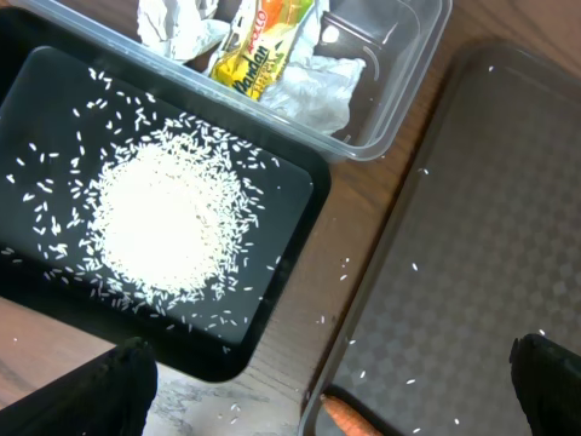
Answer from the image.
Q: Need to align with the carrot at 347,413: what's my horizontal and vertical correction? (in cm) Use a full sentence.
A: Pointing the fingers straight at the carrot at 347,413 calls for a shift of 1.5 centimetres right and 21.9 centimetres down.
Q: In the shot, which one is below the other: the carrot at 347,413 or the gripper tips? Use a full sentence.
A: The carrot at 347,413 appears below the gripper tips in the shot.
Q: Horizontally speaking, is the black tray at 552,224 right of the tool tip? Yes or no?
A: Yes.
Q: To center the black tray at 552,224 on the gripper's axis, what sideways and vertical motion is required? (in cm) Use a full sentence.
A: To line the gripper up with the black tray at 552,224 in its own frame, it should move 20.6 centimetres right and 9.3 centimetres down.
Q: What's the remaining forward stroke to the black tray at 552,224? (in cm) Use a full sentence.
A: The black tray at 552,224 lies ahead of the gripper tips, along the gripper axis, by 25.4 centimetres.
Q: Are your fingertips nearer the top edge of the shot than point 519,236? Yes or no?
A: No.
